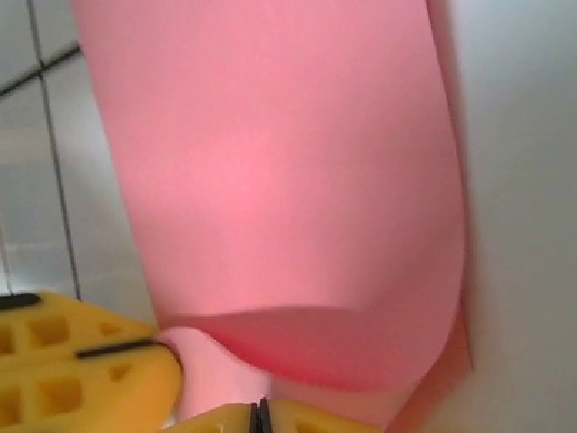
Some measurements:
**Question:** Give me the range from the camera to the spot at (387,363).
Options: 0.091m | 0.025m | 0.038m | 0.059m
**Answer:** 0.091m

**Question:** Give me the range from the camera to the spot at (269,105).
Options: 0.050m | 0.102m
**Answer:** 0.102m

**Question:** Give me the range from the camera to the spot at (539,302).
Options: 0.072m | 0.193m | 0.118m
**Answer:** 0.072m

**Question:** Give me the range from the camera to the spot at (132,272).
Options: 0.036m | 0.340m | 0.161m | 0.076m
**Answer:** 0.161m

